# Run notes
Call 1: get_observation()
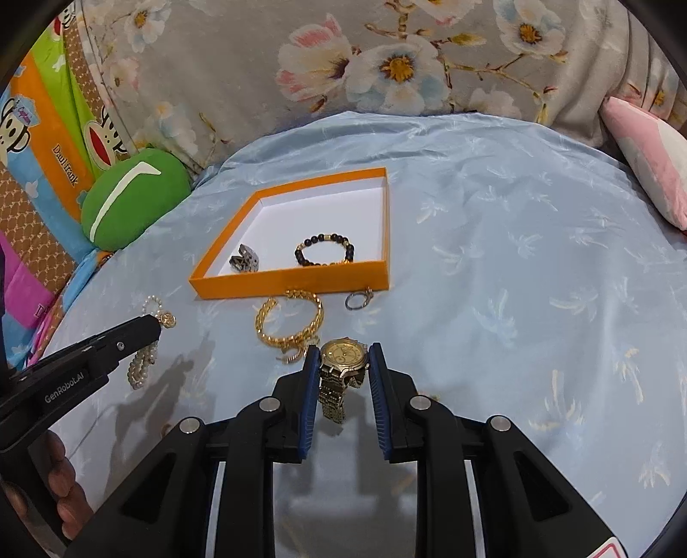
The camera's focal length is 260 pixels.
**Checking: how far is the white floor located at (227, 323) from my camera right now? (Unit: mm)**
Maybe 234 millimeters.

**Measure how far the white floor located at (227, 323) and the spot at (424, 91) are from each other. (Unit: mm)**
Estimated: 571 millimeters.

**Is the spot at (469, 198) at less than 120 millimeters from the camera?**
nope

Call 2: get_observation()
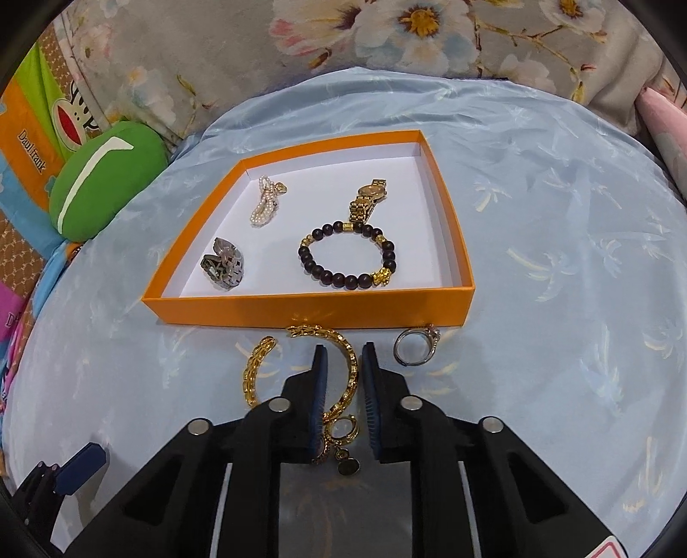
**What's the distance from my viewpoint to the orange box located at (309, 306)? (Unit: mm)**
Approximately 126 millimeters.

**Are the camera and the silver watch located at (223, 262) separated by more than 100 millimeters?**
yep

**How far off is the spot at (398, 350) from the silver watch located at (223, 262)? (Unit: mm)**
136 millimeters or so.

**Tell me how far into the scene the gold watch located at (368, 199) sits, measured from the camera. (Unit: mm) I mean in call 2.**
The gold watch located at (368, 199) sits about 200 millimeters away.

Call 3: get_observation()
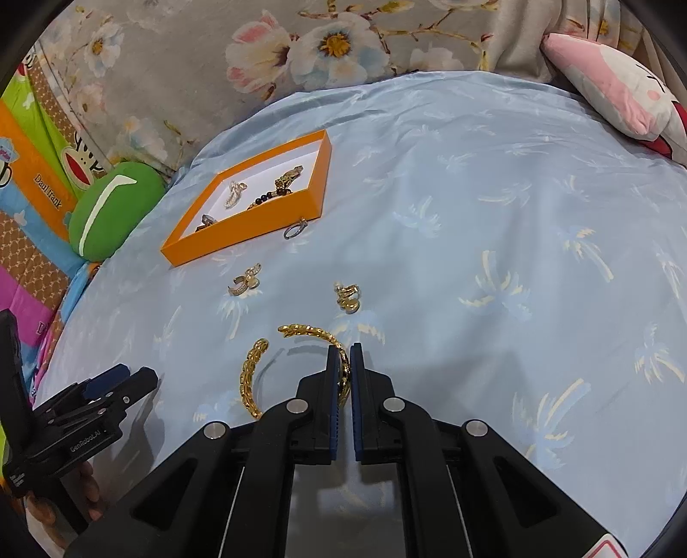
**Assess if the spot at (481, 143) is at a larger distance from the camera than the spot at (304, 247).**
yep

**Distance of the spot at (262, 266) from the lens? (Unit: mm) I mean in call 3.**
Close to 219 millimeters.

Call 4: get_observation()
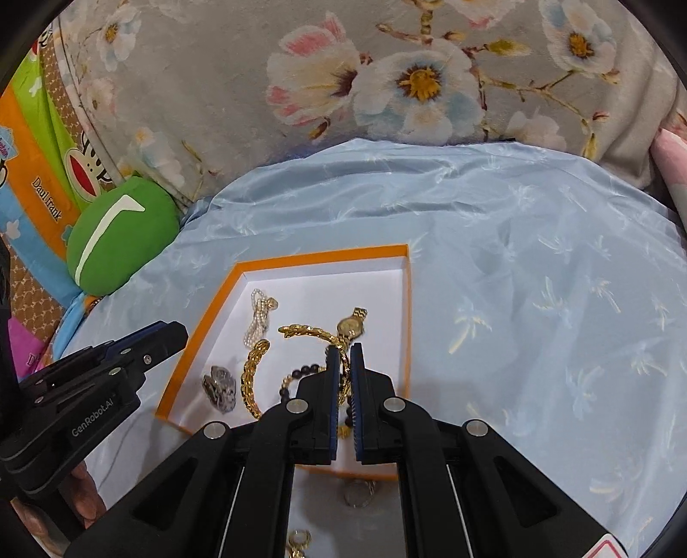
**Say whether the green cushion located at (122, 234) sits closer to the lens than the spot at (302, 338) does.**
nope

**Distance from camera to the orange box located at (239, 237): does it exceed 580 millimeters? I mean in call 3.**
nope

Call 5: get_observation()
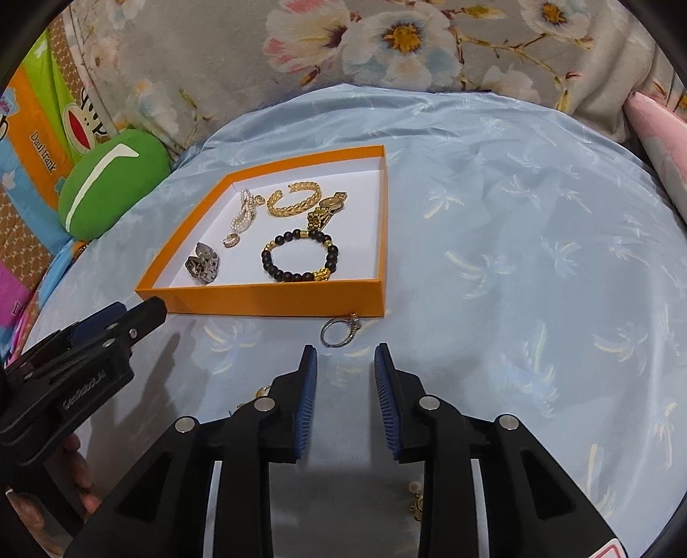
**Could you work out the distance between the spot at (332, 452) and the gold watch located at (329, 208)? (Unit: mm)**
My estimate is 193 millimeters.

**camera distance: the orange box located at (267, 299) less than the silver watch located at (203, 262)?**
yep

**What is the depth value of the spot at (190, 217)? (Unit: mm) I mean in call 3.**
329 millimeters or so.

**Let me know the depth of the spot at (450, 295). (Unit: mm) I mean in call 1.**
I'd say 201 millimeters.

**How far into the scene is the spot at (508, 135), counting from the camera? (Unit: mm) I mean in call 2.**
Looks like 243 millimeters.

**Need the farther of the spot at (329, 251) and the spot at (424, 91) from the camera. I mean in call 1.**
The spot at (424, 91) is further away.

